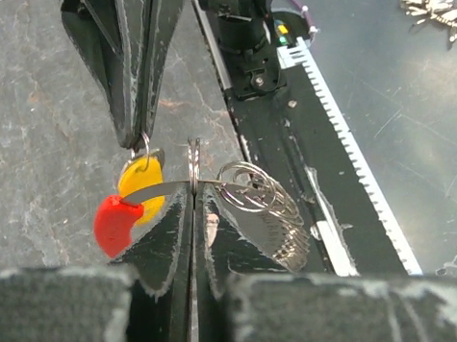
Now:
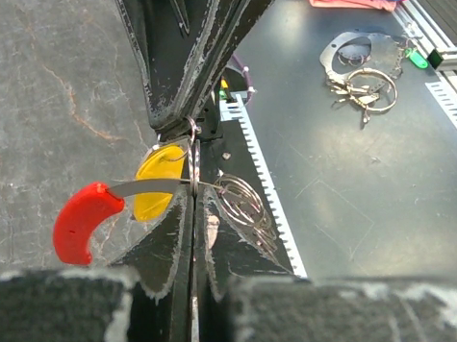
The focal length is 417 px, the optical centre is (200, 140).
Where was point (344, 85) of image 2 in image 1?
[423, 3]
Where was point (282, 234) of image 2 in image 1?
[362, 178]
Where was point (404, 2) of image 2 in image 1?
out of view
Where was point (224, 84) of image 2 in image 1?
[283, 29]
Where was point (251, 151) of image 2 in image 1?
[319, 95]
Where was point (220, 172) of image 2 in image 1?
[288, 122]
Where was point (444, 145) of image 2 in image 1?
out of view
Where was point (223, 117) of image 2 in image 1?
[285, 64]
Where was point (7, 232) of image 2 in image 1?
[87, 207]
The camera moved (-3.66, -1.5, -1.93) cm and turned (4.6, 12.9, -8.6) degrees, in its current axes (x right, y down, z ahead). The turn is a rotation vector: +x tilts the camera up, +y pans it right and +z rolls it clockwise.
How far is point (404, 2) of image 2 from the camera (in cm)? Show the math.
Same point in image 1: out of view, so can't triangulate
Estimated depth ≈ 86.2 cm
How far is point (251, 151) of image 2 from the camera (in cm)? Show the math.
Same point in image 1: (319, 95)
Lens distortion: small
Without the rotation = (319, 95) rotated by (-4.6, -12.9, 8.6) degrees = (225, 140)
Disparity in x = 225 − 251 = -26 px
Pixels from centre = 225 − 200 = 25 px
Depth = (focal length × move right − pixels from centre × move ahead) ÷ disparity = (417 × (-3.66) − 25 × (-1.93)) ÷ (-26) = (-1526.22 − (-48.25)) ÷ (-26) = -1477.97 ÷ (-26) = 56.8 cm
